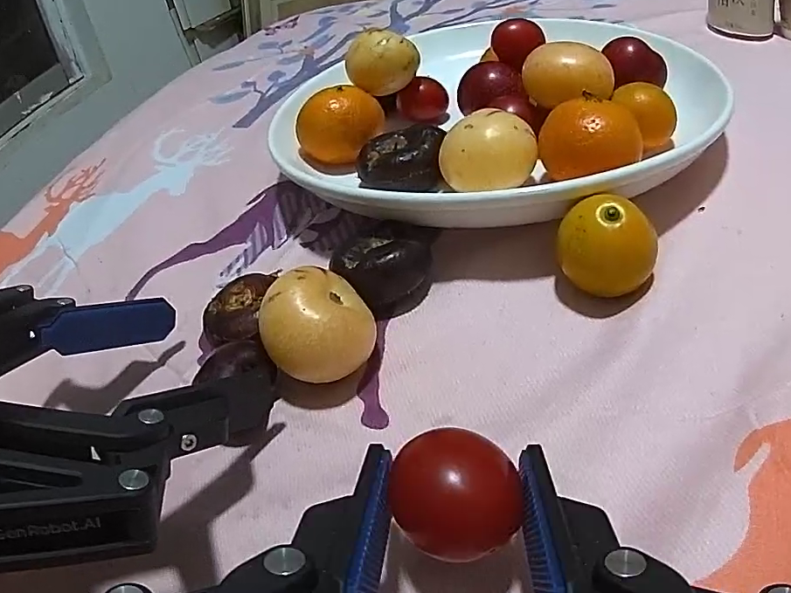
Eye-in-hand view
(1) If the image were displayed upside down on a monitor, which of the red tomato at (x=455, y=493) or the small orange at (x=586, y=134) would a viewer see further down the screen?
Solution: the small orange
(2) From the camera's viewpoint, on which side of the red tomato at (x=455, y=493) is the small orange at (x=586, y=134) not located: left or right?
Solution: left
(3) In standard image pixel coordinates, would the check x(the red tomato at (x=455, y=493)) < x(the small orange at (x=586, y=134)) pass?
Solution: yes
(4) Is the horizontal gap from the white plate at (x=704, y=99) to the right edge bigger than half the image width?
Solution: no
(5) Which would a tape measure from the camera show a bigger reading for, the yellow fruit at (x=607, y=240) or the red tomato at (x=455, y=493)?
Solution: the yellow fruit
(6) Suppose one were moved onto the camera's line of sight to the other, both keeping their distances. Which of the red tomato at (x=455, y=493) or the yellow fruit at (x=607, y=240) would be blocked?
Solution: the yellow fruit
